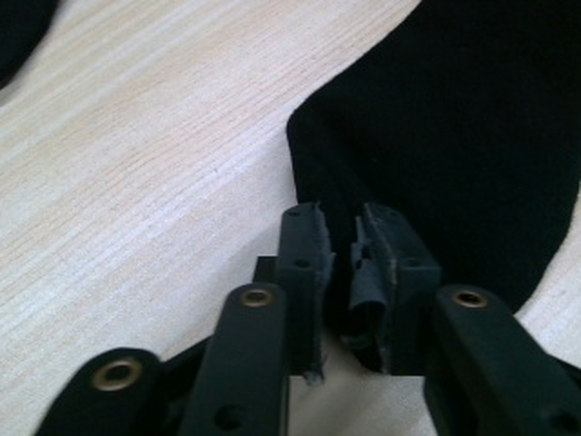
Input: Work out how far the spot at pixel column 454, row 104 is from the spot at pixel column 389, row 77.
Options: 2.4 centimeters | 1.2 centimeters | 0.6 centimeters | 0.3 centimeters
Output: 2.4 centimeters
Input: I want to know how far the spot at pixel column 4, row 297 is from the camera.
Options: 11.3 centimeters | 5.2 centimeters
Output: 11.3 centimeters
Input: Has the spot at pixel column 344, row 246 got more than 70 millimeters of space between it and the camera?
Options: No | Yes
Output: Yes
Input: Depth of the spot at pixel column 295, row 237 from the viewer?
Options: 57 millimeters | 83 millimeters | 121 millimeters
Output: 83 millimeters
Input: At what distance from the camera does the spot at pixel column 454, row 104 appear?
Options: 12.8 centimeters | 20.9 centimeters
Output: 12.8 centimeters
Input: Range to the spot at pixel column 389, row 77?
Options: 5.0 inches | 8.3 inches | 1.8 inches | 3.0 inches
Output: 5.0 inches
